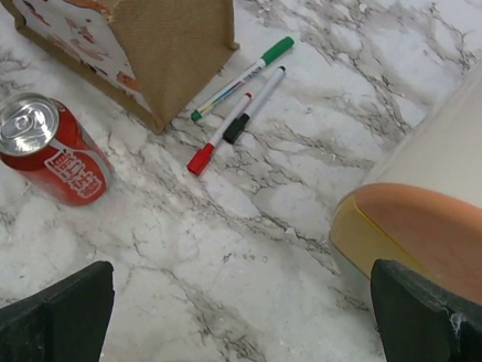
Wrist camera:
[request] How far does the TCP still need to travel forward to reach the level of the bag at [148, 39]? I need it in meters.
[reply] 0.260 m or so.
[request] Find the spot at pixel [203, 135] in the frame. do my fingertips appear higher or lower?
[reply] The fingertips are lower in the frame.
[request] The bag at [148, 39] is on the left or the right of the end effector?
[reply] The bag at [148, 39]? left.
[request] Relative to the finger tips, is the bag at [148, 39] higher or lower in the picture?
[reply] The bag at [148, 39] is higher in the picture.
